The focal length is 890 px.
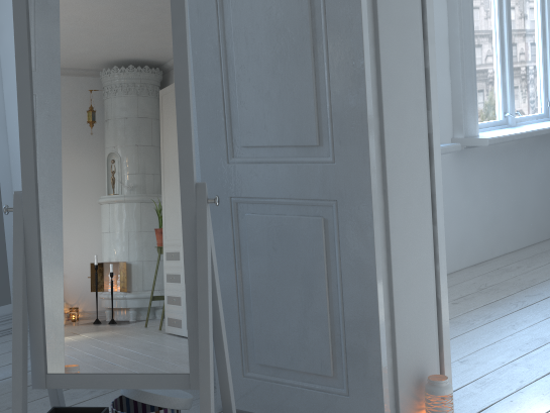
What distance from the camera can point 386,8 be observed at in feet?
8.92

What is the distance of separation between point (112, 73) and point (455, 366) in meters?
1.90

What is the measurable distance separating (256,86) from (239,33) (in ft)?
0.60

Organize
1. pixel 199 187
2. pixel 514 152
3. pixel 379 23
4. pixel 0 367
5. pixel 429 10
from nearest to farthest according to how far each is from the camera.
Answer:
1. pixel 199 187
2. pixel 379 23
3. pixel 429 10
4. pixel 0 367
5. pixel 514 152

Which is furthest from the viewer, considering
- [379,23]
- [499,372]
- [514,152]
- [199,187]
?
[514,152]

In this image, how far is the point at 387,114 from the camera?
2.75m

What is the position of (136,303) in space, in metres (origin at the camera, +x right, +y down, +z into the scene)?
(-0.37, 0.26, 2.39)

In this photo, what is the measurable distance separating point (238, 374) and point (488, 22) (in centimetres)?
319

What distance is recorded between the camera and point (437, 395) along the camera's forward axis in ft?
9.42

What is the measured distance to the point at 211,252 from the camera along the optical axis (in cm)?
238

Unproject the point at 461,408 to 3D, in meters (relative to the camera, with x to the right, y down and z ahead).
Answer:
(0.63, 0.68, 3.12)

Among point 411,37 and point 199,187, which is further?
point 411,37

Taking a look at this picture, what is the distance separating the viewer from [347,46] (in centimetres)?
268

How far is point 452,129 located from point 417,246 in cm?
231

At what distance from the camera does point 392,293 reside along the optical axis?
2.82 meters

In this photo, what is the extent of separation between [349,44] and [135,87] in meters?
0.69

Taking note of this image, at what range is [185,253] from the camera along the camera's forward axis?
7.72ft

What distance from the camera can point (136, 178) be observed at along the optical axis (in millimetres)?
2372

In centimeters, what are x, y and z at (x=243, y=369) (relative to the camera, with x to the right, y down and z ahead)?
(-11, 56, 311)

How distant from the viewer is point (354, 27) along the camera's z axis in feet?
8.71

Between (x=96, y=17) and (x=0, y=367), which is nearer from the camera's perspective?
(x=96, y=17)

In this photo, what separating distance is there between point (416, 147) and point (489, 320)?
1.55m

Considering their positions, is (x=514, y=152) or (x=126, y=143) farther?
(x=514, y=152)
